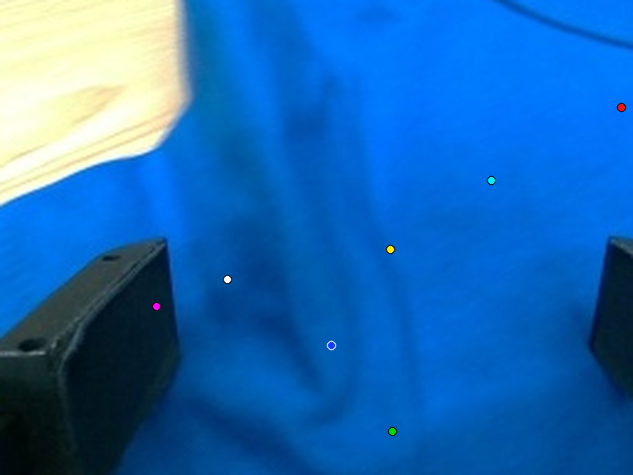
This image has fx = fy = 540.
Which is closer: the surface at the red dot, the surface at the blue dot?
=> The surface at the blue dot
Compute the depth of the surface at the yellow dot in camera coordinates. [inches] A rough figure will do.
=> 4 inches
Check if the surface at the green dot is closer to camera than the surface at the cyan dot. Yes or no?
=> Yes
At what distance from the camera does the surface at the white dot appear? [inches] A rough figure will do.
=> 4 inches
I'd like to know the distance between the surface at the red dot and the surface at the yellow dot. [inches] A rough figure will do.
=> 3 inches
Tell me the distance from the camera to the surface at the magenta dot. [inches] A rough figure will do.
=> 3 inches
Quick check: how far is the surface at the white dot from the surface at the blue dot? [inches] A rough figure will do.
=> 1 inch
